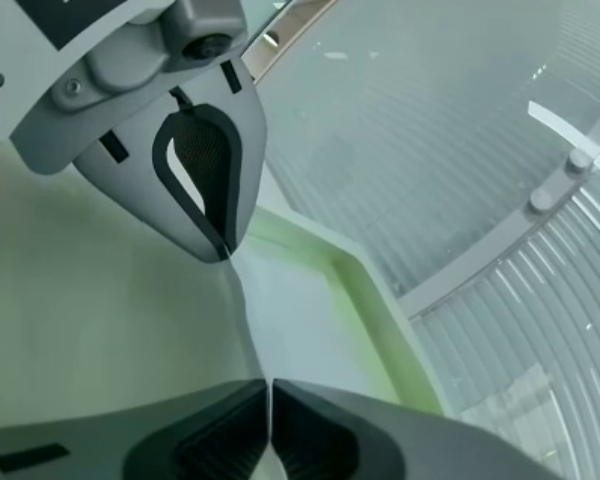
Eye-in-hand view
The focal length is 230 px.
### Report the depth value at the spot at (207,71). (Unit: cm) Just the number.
8.7

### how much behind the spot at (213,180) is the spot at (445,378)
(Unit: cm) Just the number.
11.3

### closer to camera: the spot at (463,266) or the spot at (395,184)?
spot at (463,266)

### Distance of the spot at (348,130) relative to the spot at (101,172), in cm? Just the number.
50.6

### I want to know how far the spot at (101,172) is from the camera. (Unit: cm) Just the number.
7.0

